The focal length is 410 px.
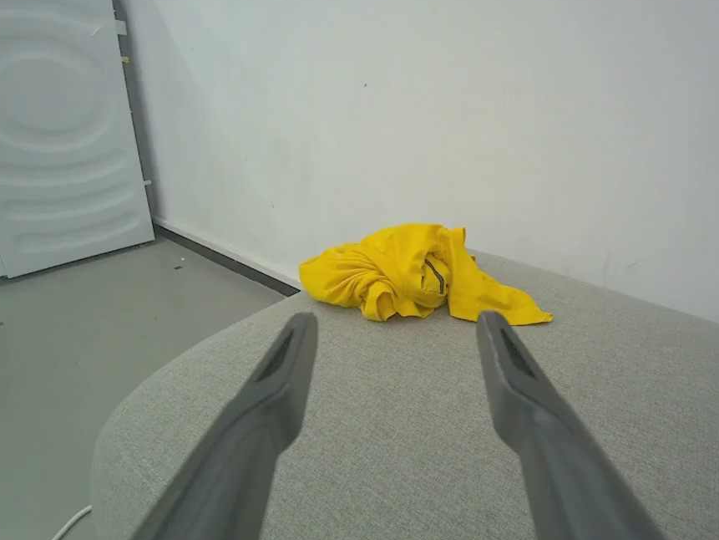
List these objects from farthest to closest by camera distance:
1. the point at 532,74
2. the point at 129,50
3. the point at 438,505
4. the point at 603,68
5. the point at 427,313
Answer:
the point at 129,50, the point at 532,74, the point at 603,68, the point at 427,313, the point at 438,505

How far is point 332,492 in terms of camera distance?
26.0cm

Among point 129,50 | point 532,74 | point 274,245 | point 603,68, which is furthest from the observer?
point 129,50

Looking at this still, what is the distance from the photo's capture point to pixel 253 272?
53.38 inches

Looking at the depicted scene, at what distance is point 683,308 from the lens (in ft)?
1.884

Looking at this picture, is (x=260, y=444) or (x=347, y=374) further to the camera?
(x=347, y=374)

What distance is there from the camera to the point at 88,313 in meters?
1.190

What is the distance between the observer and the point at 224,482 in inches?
2.51

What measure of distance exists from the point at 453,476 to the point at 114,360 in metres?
0.966

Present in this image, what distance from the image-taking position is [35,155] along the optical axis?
122.9 centimetres

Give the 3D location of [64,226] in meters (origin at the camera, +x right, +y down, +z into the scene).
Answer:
(-0.888, -0.131, 1.344)

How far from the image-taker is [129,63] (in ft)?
4.602

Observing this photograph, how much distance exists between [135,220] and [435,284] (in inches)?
55.28

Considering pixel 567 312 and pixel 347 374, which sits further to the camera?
pixel 567 312

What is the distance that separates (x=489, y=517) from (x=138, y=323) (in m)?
1.110

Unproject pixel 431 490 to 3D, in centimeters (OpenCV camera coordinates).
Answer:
(4.4, 13.6, 25.2)

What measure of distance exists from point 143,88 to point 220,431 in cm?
161.3

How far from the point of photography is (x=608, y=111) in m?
0.562

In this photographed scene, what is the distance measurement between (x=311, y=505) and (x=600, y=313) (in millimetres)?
342

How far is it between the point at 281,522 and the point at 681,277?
63.2cm

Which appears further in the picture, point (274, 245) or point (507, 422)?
point (274, 245)

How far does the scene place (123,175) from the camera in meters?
1.424

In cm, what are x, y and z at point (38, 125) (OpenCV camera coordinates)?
(-87.7, -39.7, 120.9)
